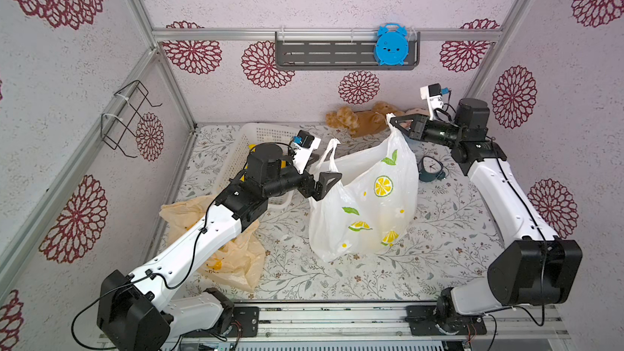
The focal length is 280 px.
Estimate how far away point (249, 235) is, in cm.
82.8
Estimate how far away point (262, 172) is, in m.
0.543
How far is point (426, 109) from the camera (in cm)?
120.1
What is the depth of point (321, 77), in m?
1.104
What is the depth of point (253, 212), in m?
0.536
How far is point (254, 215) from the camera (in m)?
0.544
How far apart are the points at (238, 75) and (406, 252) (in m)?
0.873
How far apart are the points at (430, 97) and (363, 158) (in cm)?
23.9
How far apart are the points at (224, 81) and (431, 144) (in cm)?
89.0
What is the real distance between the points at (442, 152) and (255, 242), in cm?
81.5
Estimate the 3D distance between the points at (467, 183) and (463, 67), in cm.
44.5
